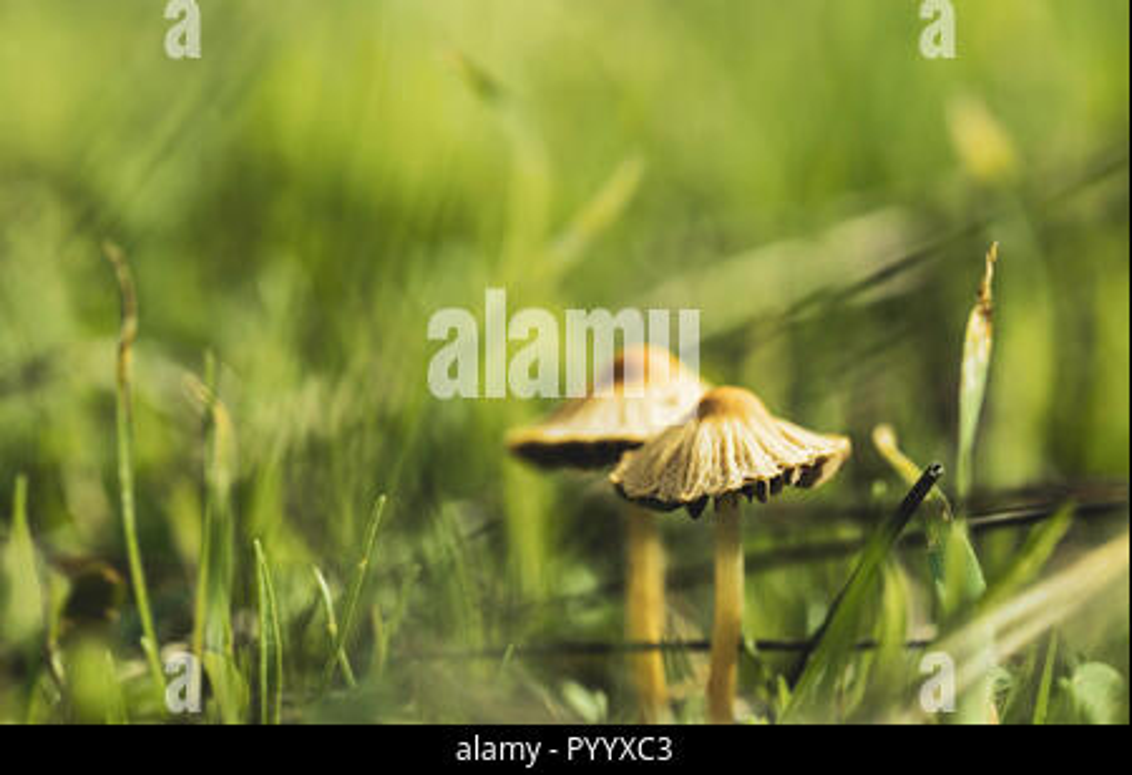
What depth would a depth sensor at the camera report for the second mushroom at pixel column 725, row 476 in centimetres?
18.7cm
How far is it from the mushroom at pixel column 604, row 441 over to the grass blade at pixel column 129, row 466 in centimetres?
5.4cm
Estimate how far from the lens the mushroom at pixel column 604, row 441 is. (in centimetres)
21.4cm
